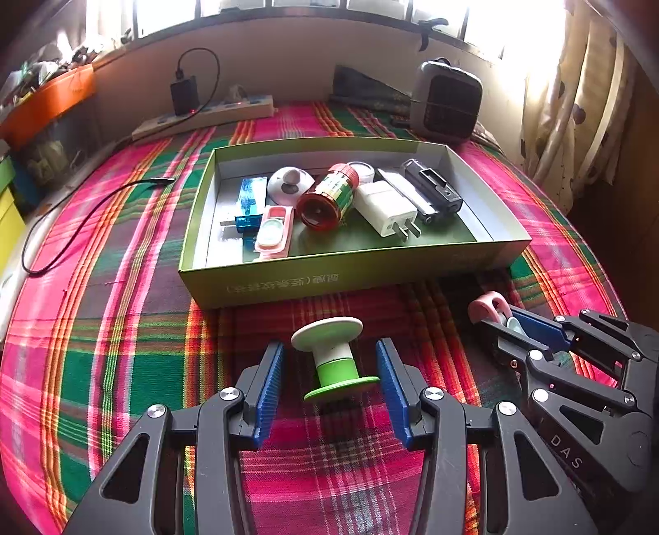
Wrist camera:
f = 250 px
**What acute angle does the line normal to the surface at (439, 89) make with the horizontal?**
6 degrees.

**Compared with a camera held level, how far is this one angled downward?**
51 degrees.

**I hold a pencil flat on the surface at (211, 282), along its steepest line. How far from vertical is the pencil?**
2 degrees.

